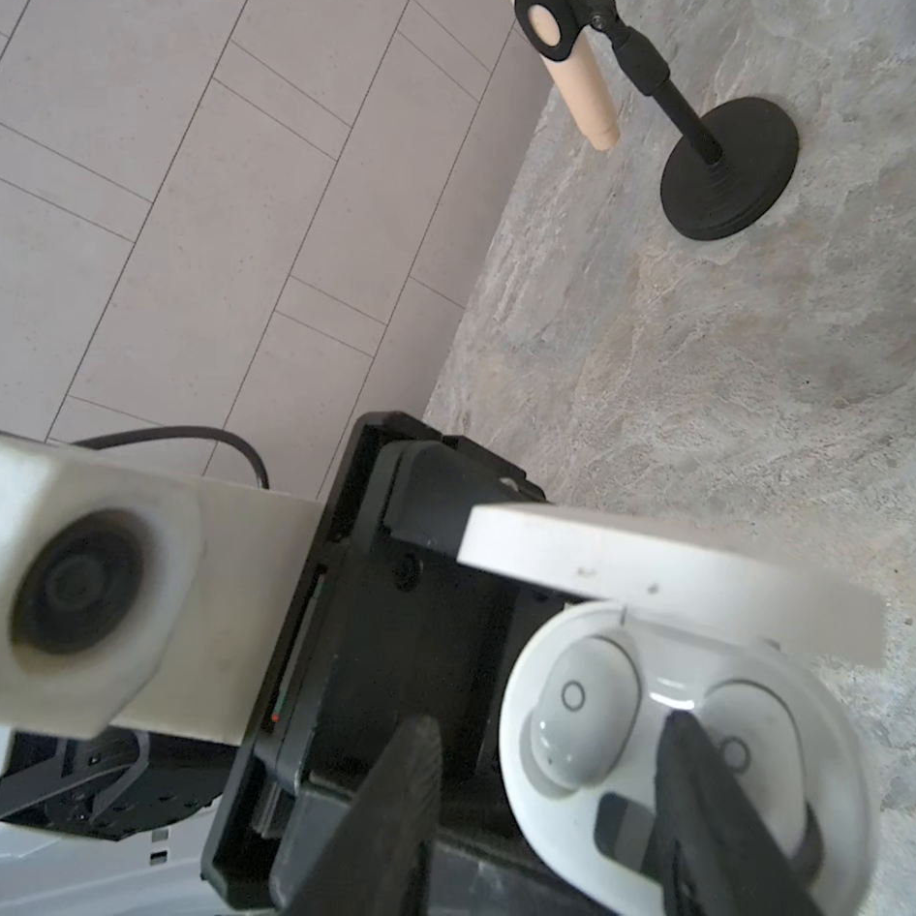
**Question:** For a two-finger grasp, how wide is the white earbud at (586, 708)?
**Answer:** 14 mm

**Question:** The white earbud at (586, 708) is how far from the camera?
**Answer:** 99 mm

